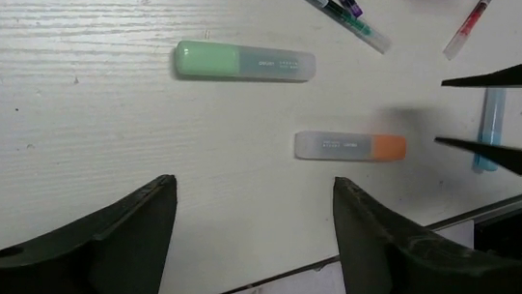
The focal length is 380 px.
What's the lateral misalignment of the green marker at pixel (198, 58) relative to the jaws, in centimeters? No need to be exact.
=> left: 4
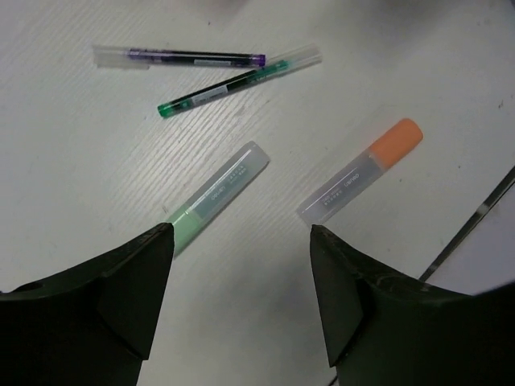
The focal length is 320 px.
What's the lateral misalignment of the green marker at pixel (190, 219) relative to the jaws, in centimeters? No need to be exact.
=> left: 4
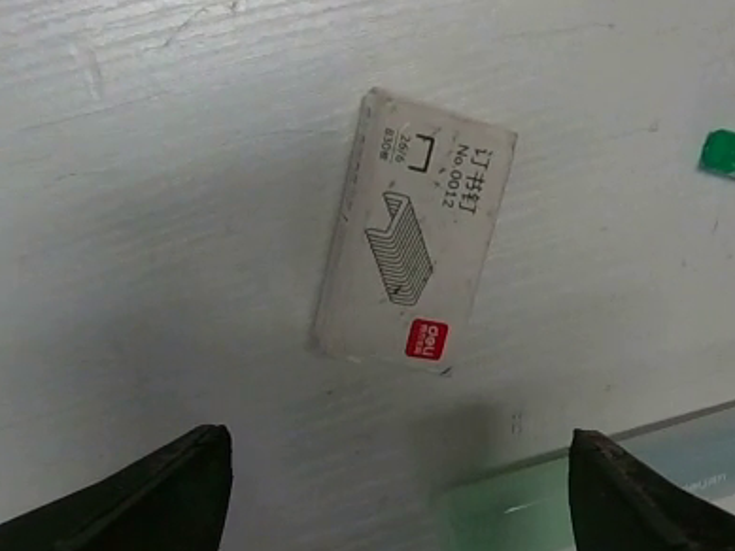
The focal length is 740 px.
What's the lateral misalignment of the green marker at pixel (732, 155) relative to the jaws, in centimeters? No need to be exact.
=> right: 8
